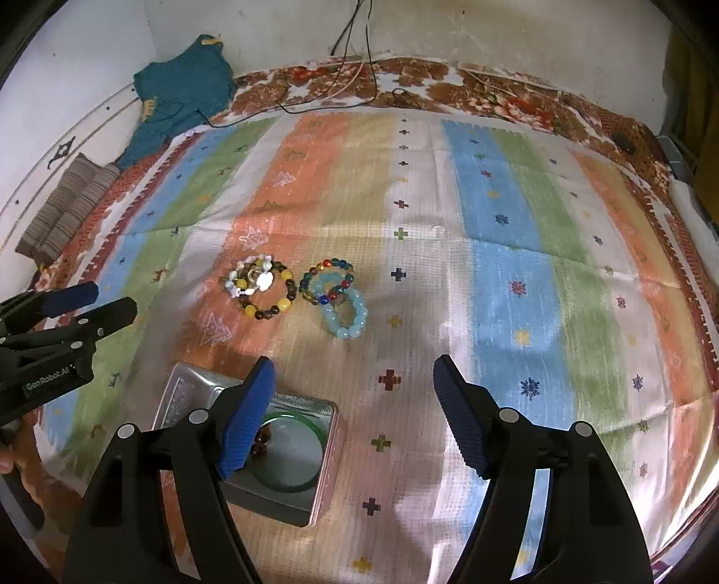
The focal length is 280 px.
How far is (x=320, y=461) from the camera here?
19.9cm

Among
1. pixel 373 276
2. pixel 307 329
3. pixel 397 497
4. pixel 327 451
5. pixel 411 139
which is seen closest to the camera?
pixel 327 451

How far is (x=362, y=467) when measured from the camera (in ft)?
0.637

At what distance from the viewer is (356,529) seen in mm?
159

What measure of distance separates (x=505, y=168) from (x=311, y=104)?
1.606ft

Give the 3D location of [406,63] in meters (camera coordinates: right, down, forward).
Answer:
(0.147, -0.715, 0.627)

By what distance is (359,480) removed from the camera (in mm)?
187

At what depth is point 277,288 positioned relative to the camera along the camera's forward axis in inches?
11.82

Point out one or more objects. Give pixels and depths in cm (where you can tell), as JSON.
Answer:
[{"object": "multicoloured bead bracelet", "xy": [326, 281]}, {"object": "green bangle", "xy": [292, 449]}, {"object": "tin", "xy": [189, 387], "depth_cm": 19.8}, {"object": "striped cloth", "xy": [517, 270], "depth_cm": 28.7}, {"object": "light blue bead bracelet", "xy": [346, 315]}]

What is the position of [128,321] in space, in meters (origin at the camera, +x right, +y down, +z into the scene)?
(-0.146, 0.018, 0.130)

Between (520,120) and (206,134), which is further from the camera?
(206,134)

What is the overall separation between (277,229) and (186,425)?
310 mm

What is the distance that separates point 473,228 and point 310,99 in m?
0.583

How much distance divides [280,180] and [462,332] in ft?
1.150

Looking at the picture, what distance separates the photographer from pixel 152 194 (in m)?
0.444

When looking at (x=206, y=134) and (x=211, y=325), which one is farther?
(x=206, y=134)

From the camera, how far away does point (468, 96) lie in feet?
1.860

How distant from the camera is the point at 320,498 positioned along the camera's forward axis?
0.440ft
